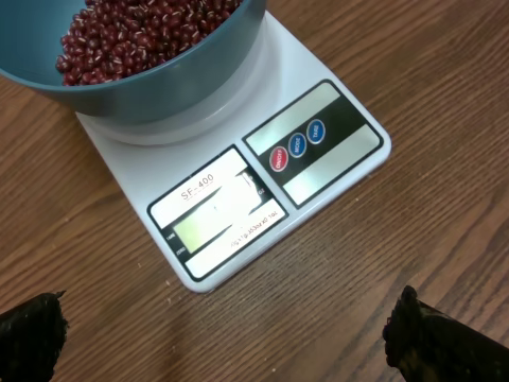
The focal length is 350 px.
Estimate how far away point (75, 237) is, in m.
0.234
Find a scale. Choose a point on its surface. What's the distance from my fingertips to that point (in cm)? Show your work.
Where the fingertips would meet: at (229, 314), depth ≈ 9.5 cm
Scale: at (229, 170), depth ≈ 21.1 cm
Ahead = object depth - fingertip depth = 21.1 - 9.5 = 11.6 cm
Right of the fingertips ≈ -0.1 cm
Down from the fingertips ≈ -4.7 cm
Straight-line distance = √(ahead² + right² + down²) = √(11.6² + (-0.1)² + (-4.7)²) = 12.5 cm
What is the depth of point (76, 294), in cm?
22.2
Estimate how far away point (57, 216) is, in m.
0.241
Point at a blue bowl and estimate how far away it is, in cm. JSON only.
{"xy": [15, 30], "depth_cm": 20.0}
